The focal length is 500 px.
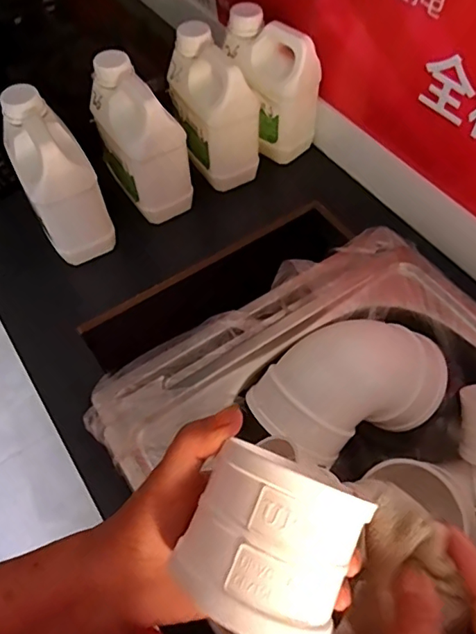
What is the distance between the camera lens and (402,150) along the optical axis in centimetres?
75.0

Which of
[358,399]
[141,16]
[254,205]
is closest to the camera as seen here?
[358,399]

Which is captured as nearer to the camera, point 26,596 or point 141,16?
point 26,596

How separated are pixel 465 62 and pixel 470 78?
1.6 cm

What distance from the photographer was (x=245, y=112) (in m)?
0.616

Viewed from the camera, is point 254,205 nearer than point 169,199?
No

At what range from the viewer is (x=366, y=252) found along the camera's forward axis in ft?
2.021

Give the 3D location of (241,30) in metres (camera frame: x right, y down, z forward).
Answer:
(0.005, -0.365, 0.639)

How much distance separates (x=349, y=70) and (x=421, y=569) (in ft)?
2.076

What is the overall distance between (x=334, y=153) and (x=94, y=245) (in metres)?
0.364

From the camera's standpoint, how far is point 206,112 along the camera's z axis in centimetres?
62.4

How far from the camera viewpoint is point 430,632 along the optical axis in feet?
0.828

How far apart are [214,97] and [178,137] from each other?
0.064 m

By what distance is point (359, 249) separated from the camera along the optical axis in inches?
24.44

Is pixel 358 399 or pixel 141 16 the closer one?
pixel 358 399

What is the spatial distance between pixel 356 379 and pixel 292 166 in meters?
0.374

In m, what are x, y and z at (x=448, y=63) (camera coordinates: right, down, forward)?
(0.210, -0.253, 0.501)

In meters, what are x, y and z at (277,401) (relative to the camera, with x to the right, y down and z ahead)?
(0.042, 0.089, 0.528)

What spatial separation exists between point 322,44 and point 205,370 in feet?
1.496

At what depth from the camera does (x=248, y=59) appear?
2.149 feet

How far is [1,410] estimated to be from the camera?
5.114 feet

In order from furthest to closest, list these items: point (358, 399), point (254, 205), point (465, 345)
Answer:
point (254, 205) → point (465, 345) → point (358, 399)

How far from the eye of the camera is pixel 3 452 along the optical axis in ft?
4.891
